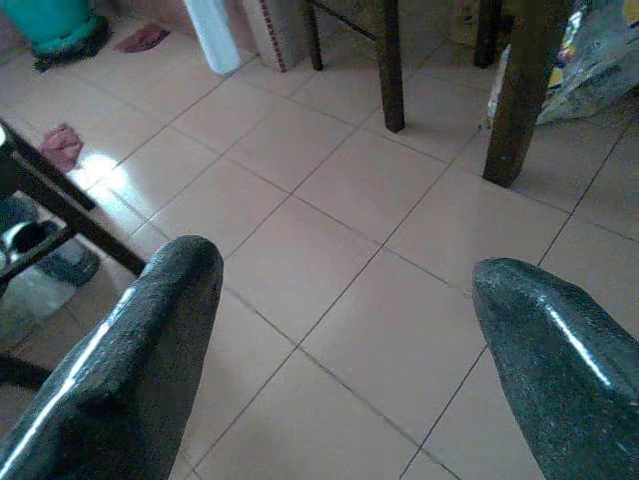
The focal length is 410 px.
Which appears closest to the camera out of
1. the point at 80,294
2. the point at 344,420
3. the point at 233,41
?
the point at 344,420

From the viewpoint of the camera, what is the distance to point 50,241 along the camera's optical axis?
764 millimetres

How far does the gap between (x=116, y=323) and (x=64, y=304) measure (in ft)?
3.52

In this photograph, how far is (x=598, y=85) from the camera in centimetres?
91.5

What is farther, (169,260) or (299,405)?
(299,405)

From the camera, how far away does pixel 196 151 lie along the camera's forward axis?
1182mm

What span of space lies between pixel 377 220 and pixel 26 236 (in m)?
0.80

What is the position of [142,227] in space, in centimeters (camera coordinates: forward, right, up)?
(105.3, -47.3, 3.1)

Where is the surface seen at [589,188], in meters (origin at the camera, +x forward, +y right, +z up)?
(0.904, 0.594, 0.114)

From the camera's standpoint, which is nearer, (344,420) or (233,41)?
(344,420)

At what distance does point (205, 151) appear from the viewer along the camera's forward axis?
1175 millimetres

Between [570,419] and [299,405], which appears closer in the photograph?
[570,419]

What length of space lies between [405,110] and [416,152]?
0.16 metres

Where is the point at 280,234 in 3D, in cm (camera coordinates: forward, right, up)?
(96.9, -10.4, 1.2)

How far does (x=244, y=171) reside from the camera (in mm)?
1101

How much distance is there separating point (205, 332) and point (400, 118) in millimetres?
1053

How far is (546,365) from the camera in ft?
0.23

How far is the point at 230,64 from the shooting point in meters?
1.36

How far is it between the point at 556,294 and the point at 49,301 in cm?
109.2

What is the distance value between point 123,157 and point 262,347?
779mm

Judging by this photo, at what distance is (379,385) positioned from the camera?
0.76 meters

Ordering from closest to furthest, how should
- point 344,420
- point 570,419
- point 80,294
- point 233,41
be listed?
point 570,419
point 344,420
point 80,294
point 233,41

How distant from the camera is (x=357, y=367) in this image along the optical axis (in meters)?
0.78
